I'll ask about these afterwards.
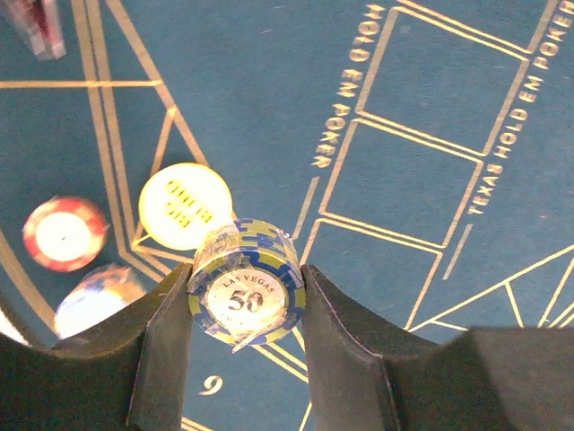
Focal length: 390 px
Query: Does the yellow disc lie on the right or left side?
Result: left
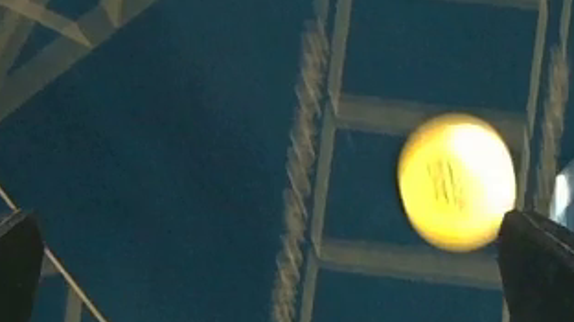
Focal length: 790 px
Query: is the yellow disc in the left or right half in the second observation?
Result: right
